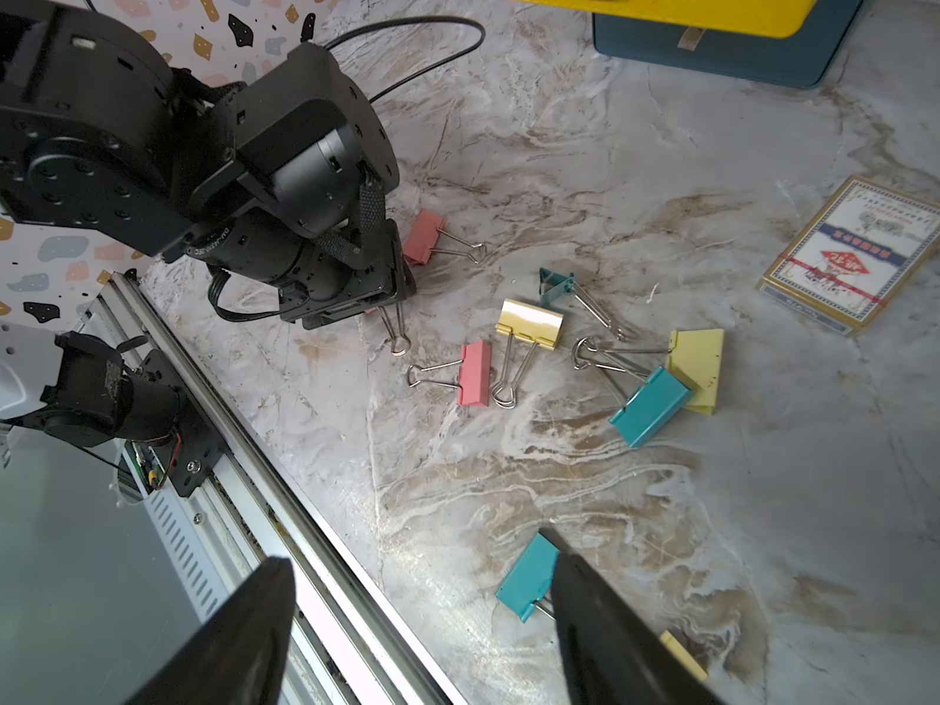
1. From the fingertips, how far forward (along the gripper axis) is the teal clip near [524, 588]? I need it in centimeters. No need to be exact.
11
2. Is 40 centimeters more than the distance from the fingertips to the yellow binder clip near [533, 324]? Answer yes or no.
yes
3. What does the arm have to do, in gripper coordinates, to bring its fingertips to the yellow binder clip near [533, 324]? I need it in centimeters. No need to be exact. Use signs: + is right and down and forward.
[9, 4, 23]
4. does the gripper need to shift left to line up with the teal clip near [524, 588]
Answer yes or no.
no
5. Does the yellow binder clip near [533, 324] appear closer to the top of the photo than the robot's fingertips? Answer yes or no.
yes
